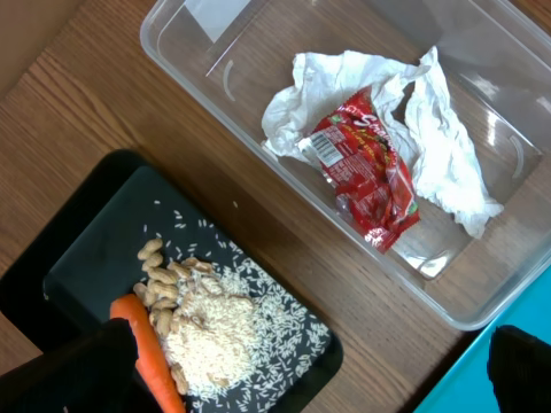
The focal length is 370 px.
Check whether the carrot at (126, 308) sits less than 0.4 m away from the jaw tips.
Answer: Yep
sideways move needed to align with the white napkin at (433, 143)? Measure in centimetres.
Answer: It's 10.1 cm to the right.
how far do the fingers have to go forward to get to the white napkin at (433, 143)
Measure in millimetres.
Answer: 238 mm forward.
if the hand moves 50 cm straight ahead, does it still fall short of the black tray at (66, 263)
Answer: Nope
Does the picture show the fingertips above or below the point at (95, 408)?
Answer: In the picture, the fingertips are above the point at (95, 408).
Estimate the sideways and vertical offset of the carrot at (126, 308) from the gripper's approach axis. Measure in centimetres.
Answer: Aligning the claw with the carrot at (126, 308) in the gripper's frame takes 16.7 cm to the left and 15.5 cm down.
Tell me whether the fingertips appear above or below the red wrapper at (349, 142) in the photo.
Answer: In the photo, the fingertips are below the red wrapper at (349, 142).
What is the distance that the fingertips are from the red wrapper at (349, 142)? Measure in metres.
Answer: 0.223 m in a straight line.
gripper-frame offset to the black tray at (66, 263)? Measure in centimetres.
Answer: Move 24.0 cm to the left, 13.4 cm down and 22.7 cm forward.
